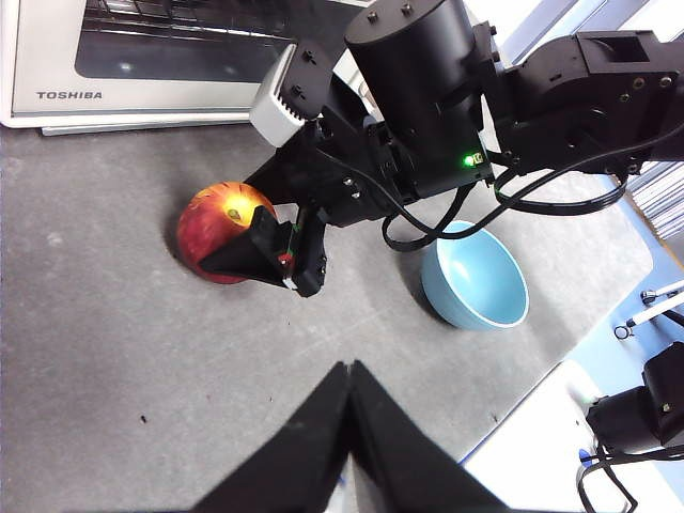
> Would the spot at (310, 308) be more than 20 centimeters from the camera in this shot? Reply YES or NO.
YES
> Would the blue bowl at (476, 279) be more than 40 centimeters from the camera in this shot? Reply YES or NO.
YES
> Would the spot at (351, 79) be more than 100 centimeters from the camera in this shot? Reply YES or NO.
NO
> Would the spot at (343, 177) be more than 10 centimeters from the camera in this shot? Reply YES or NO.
YES
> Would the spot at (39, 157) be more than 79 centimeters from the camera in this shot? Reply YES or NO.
NO
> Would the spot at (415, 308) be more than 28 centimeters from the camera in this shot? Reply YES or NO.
YES
